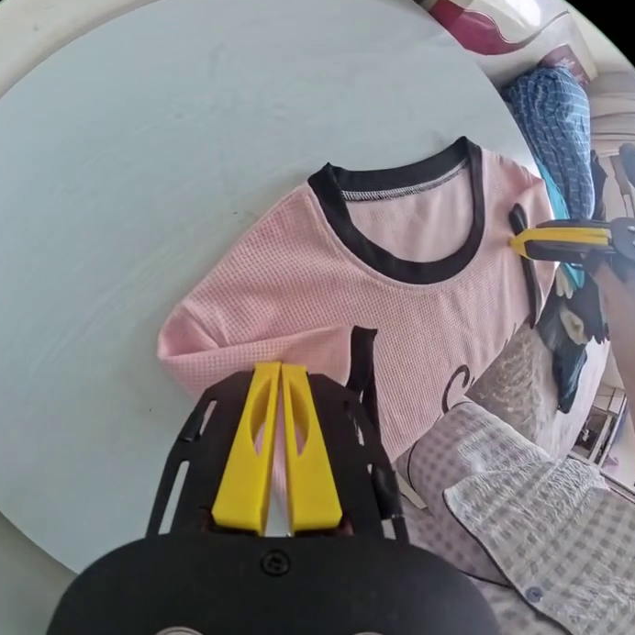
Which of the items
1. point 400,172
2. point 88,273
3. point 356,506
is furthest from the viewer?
point 400,172

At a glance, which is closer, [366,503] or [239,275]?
[366,503]

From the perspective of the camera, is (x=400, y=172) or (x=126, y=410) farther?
(x=400, y=172)

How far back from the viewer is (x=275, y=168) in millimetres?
175

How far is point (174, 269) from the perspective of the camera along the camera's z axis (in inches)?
6.19

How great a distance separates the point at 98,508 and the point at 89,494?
0.02 meters

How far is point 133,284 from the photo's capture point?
14.7 centimetres

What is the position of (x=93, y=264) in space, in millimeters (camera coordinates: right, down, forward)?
(-151, -44, 135)

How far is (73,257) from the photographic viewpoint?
12.8 cm

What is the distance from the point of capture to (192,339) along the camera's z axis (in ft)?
0.51

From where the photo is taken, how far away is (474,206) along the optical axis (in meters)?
0.25

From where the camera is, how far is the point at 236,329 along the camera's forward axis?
0.17m

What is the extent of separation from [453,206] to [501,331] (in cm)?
17.3

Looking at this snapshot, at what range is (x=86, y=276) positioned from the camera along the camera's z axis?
13.3cm

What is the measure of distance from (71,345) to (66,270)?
55 millimetres

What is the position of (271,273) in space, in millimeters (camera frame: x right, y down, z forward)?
(-31, -30, 176)

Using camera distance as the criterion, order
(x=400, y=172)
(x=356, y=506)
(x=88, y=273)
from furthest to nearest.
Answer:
(x=400, y=172) → (x=88, y=273) → (x=356, y=506)

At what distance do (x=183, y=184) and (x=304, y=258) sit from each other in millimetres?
101

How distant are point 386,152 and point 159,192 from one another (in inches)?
7.40

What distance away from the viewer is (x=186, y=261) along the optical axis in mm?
160

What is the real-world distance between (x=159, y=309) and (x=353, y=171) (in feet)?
0.59

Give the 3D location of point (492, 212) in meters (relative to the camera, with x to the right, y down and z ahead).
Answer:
(0.217, -0.137, 0.272)

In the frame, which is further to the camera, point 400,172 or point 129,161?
point 400,172
